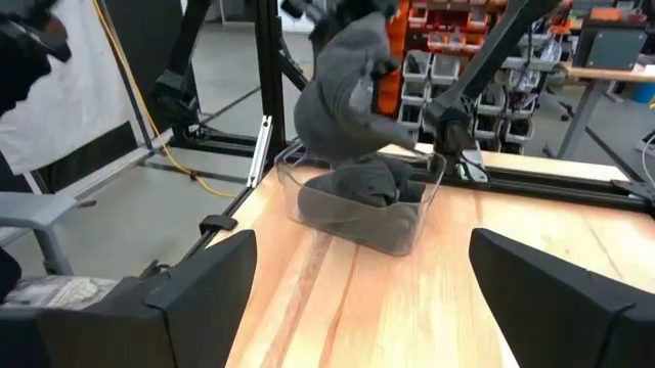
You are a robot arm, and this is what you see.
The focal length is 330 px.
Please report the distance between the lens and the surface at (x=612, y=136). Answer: 269.9 centimeters
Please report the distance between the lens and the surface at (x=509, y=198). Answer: 63.2 centimeters
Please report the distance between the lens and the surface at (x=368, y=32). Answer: 41.0 centimeters
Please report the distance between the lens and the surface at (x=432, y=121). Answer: 62.9 centimeters
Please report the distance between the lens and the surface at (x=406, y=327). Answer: 40.2 centimeters
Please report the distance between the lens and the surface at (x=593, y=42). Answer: 181.2 centimeters
